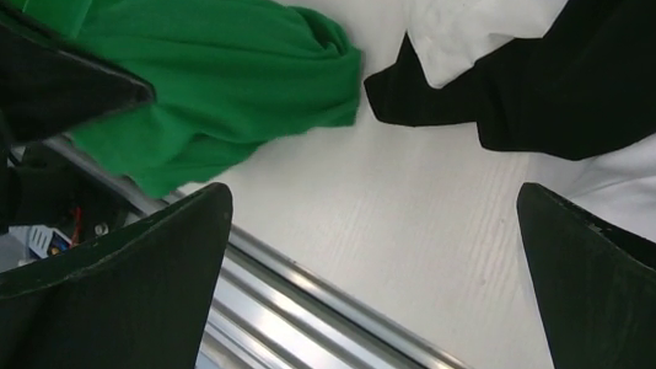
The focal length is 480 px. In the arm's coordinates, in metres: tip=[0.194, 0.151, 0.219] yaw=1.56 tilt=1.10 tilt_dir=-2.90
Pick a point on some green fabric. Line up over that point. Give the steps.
Green fabric: at (247, 71)
Spot straight below the gripper: (507, 202)
Gap right in the image ≈ -0.146 m
Gap up in the image ≈ 0.083 m
Image right, in the arm's axes = (cos(yaw), sin(yaw)) = (cos(1.56), sin(1.56)) = (0.011, 1.000)
Image up, in the arm's axes = (-sin(yaw), cos(yaw)) = (-1.000, 0.011)
Move = gap right × image right + gap up × image up = -0.146 × (0.011, 1.000) + 0.083 × (-1.000, 0.011) = (-0.085, -0.145) m
Goal = tip + move = (0.194, 0.151) + (-0.085, -0.145) = (0.109, 0.006) m
Distance to move = √((-0.085)² + (-0.145)²) = 0.168 m
Lined up before moving (within 0.02 m)? 0.168 ≥ 0.02, so no
